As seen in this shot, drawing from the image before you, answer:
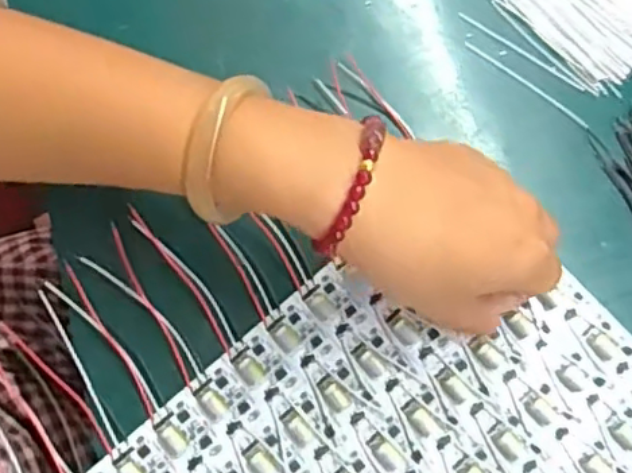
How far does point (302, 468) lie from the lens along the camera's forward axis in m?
0.350

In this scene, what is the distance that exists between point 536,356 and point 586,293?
0.140ft

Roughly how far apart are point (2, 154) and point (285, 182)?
0.406 ft

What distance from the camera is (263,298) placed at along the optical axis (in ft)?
1.222

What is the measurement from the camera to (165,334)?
36.3cm

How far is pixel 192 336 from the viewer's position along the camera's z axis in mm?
365

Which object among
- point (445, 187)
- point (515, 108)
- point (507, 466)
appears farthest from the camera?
point (515, 108)

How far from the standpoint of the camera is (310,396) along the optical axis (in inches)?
14.16

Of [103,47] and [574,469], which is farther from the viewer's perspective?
[574,469]

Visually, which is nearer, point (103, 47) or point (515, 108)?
point (103, 47)

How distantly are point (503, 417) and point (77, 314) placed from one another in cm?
20.7

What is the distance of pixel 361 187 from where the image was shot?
275 mm

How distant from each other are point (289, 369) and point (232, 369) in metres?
0.027

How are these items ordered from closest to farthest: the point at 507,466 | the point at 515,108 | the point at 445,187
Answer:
the point at 445,187 < the point at 507,466 < the point at 515,108

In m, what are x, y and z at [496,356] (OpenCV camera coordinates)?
(0.088, 0.058, 0.367)

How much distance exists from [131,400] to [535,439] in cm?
19.0

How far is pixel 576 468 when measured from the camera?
13.98 inches

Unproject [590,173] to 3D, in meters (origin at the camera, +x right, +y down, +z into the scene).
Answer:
(0.147, -0.034, 0.397)

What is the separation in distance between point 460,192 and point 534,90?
0.477ft

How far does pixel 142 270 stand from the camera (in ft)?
1.210

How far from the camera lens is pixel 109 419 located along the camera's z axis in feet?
1.169

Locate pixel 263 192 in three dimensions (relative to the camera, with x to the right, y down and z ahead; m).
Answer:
(-0.020, -0.017, 0.284)

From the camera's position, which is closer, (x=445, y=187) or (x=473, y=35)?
(x=445, y=187)
